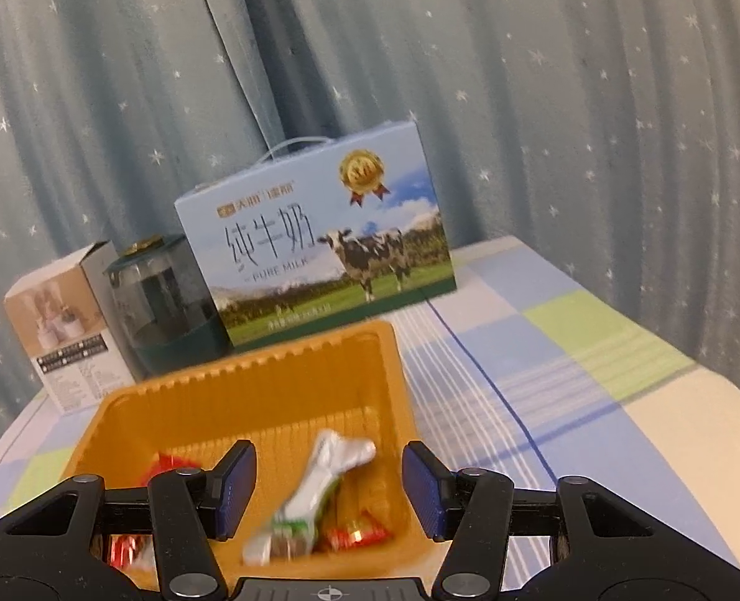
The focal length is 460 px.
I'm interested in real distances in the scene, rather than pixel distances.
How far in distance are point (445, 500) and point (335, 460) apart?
0.224m

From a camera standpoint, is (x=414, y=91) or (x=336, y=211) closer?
(x=336, y=211)

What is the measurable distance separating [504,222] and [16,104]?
32.98 inches

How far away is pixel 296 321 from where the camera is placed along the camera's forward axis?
532 millimetres

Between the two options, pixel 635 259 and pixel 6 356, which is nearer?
pixel 6 356

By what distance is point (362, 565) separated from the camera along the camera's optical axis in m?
0.187

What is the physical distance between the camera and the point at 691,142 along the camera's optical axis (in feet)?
2.470

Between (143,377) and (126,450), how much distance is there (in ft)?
0.678

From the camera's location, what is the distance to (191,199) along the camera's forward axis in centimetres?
46.7

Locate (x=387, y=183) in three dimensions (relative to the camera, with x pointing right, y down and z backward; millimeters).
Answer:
(20, -127, -494)

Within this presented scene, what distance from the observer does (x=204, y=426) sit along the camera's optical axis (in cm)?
38.2

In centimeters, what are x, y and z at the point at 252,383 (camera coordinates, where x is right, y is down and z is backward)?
(-9.8, 6.8, -37.3)

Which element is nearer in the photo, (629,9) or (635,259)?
(629,9)

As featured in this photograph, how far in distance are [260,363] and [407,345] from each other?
0.163m

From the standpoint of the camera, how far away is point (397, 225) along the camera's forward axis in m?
0.511

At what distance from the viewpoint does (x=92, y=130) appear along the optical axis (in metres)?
0.610

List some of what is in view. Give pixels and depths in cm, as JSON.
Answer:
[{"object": "small red-orange candy", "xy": [359, 531], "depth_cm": 25.5}, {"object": "white-green packet", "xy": [318, 487], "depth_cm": 28.3}]

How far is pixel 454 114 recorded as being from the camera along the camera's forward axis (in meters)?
0.655
